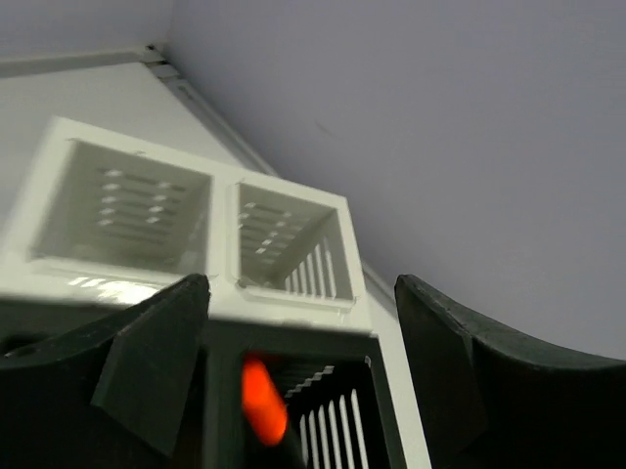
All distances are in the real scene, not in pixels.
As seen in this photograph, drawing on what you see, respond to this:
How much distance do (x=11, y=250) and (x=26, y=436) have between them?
0.12 metres

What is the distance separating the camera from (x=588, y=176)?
0.32 metres

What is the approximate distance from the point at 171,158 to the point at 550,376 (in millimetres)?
218

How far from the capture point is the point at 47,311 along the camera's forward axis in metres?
0.15

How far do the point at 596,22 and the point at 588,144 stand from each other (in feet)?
0.29

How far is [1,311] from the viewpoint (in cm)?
14.0

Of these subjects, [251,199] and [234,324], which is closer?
[234,324]

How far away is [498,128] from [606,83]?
81 mm

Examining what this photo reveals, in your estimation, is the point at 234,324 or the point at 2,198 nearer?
the point at 234,324

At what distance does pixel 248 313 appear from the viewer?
19.0cm

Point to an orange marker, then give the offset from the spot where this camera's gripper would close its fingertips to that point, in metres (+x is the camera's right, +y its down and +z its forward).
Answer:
(255, 402), offset (-0.021, 0.058, 0.024)

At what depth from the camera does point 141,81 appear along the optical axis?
0.44m

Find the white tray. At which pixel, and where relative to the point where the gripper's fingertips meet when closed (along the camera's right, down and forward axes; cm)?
(223,293), offset (-4.0, 1.0, 4.0)

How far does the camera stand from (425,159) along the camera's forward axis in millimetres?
390

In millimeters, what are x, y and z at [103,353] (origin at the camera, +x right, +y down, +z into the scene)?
(-44, 23, 78)

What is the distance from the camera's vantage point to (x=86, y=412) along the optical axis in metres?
0.07

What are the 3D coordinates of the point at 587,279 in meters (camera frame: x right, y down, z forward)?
(0.256, 0.037, 0.357)

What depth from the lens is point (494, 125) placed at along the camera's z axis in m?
0.34
